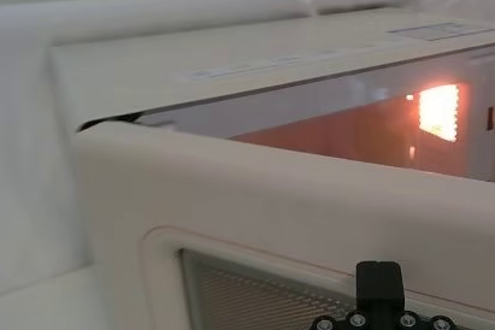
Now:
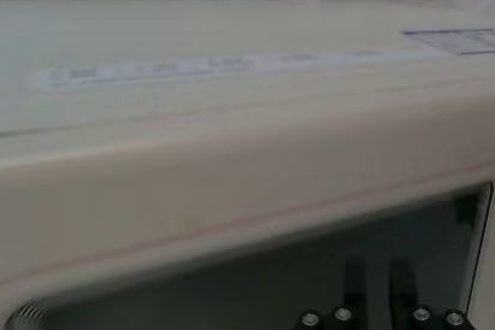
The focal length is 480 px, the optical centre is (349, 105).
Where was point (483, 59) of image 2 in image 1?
[447, 41]
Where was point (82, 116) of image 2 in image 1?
[222, 90]
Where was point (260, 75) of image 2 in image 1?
[307, 63]
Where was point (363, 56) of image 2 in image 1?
[366, 47]
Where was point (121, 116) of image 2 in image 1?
[243, 88]
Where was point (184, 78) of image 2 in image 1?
[263, 69]
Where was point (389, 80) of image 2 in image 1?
[388, 57]
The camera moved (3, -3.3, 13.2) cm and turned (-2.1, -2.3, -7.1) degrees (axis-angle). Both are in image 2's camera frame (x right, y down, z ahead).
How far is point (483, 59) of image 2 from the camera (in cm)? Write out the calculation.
In image 1: (447, 41)
Lens distortion: small
With the camera's turn undone = (447, 41) rotated by (2.1, 2.3, 7.1) degrees = (476, 36)
Shift in y = 36 − 59 = -23 px
Pixels from centre = 36 − 105 = -69 px
Depth = (focal length × move down − pixels from centre × move ahead) / shift = (480 × (-3.3) − (-69) × 13.2) / (-23) = (-1584 − (-910.8)) / (-23) = -673.2 / (-23) = 29.3 cm
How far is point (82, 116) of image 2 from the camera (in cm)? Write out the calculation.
In image 1: (222, 90)
Lens distortion: small
With the camera's turn undone = (222, 90) rotated by (2.1, 2.3, 7.1) degrees = (246, 58)
Shift in x = 246 − 82 = 164 px
Pixels from centre = 246 − 349 = -103 px
Depth = (focal length × move right − pixels from centre × move ahead) / shift = (480 × 3 − (-103) × 13.2) / 164 = (1440 − (-1359.6)) / 164 = 2799.6 / 164 = 17.1 cm
